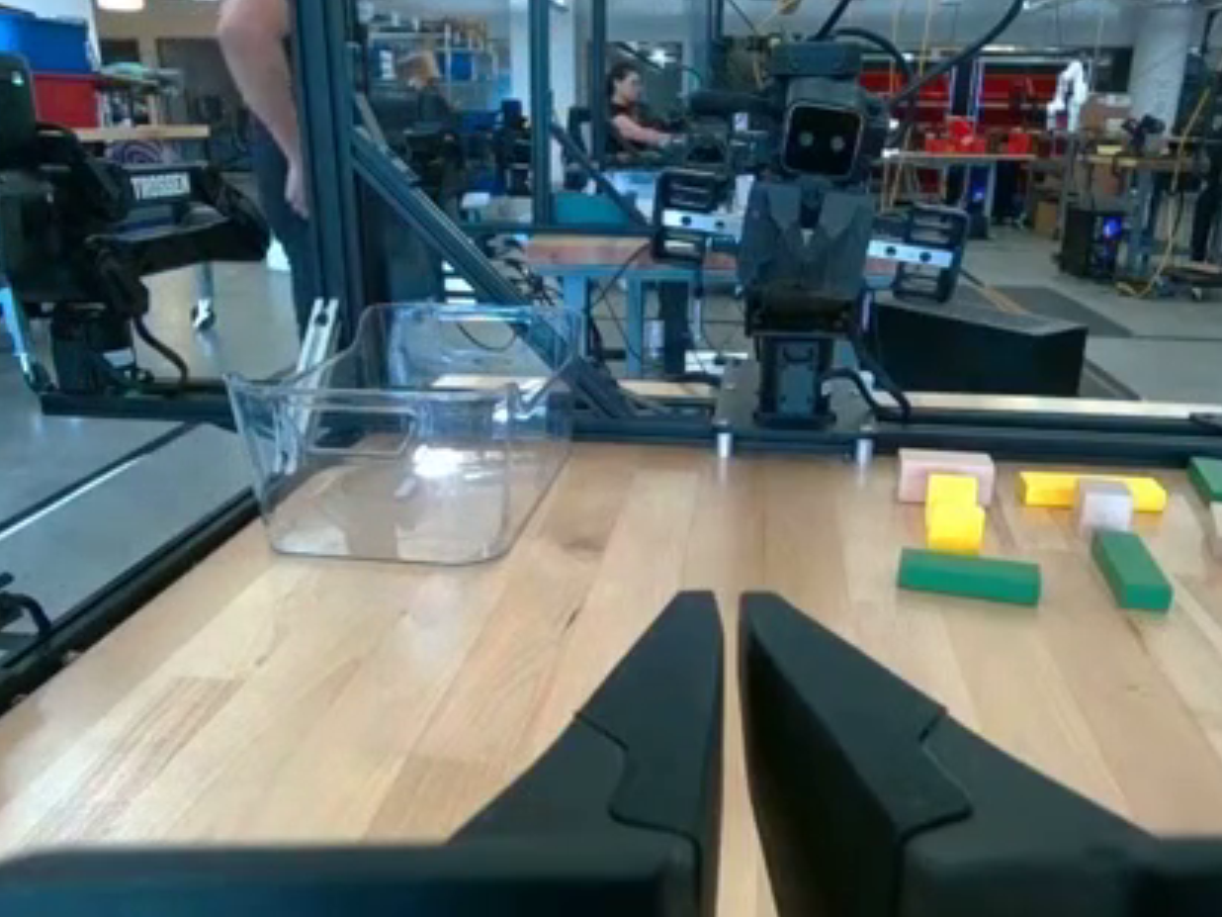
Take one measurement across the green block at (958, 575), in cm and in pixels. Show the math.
Actual size: about 7.4 cm
Endpoints: (899, 568), (1040, 586)
Apparent size = sqrt((1040 - 899)^2 + (586 - 568)^2) = 142 px
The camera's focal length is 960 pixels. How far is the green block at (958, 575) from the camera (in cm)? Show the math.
Distance from the camera = focal length * actual size / apparent size = 960 * 7.4 / 142 = 50.0 cm
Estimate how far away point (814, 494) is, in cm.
65.9
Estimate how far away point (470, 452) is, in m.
0.561
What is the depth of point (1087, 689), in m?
0.431
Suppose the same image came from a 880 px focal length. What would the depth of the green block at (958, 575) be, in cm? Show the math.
Distance from the camera = focal length * actual size / apparent size = 880 * 7.4 / 142 = 45.9 cm
